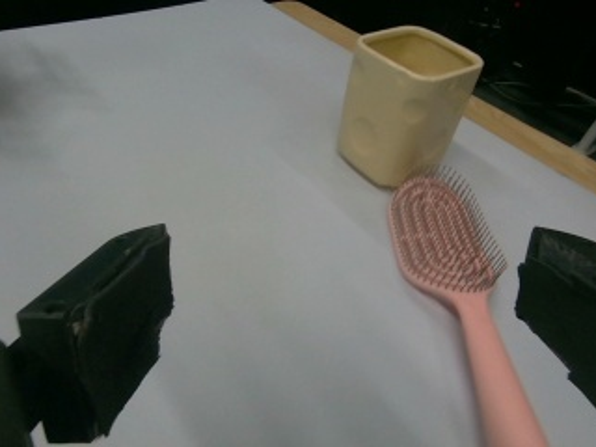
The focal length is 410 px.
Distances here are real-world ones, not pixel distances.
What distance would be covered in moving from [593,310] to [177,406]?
209 millimetres

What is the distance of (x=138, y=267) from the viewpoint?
0.248ft

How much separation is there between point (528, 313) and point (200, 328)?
8.14 inches

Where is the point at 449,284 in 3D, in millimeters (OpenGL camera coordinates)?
(103, -41, -273)

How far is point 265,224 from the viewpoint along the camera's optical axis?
0.318 metres

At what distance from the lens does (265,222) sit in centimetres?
32.0

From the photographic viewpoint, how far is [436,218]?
0.322 metres

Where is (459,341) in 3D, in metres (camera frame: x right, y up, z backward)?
(0.105, -0.077, -0.263)

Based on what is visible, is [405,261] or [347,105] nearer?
[405,261]

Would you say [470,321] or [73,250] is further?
[73,250]

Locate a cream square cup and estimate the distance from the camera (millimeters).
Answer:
(408, 103), 294 millimeters

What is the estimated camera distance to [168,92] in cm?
43.7

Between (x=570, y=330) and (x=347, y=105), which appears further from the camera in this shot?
(x=347, y=105)

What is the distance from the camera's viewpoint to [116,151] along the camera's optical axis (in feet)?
1.189

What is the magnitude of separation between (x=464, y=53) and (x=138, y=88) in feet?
1.071

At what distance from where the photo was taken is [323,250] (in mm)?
306

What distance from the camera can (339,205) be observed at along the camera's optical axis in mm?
342

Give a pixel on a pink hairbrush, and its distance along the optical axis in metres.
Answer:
(457, 280), 0.276 metres

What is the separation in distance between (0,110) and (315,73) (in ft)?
1.097
